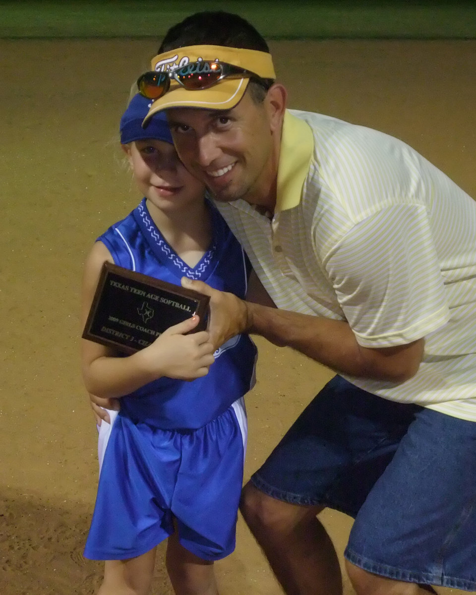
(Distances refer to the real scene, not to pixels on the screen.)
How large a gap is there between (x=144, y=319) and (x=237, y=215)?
348 mm

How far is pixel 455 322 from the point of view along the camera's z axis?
1420 millimetres

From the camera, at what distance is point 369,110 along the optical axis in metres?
4.23

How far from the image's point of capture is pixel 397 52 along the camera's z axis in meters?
4.98

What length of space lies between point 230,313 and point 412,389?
0.46m

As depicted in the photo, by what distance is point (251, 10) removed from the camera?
5109 mm

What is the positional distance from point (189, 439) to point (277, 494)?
308 millimetres

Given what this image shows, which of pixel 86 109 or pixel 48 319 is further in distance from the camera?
pixel 86 109

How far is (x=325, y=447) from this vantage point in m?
1.64

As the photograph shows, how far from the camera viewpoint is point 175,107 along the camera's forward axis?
1270 millimetres

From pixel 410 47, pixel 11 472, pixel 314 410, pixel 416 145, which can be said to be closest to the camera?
pixel 314 410

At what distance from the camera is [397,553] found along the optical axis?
53.8 inches

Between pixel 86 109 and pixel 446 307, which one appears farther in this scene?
pixel 86 109

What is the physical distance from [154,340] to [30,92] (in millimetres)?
3738

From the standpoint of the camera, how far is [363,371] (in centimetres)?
141

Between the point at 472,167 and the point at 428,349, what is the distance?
2.57 m

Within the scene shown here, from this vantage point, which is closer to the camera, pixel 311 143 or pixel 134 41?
pixel 311 143

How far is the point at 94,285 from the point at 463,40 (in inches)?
188

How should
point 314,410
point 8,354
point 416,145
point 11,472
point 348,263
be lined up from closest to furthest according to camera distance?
point 348,263
point 314,410
point 11,472
point 8,354
point 416,145

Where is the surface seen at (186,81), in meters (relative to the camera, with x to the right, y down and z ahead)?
(-0.10, -0.42, 1.27)

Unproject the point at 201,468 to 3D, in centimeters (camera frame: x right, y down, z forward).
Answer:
(-8, 38, 145)

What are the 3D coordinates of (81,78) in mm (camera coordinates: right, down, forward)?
(-1112, -1556, 4645)

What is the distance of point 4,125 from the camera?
4148mm
